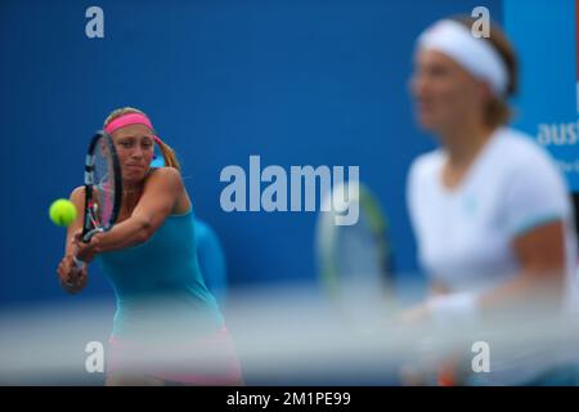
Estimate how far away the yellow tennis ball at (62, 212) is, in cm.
650.8
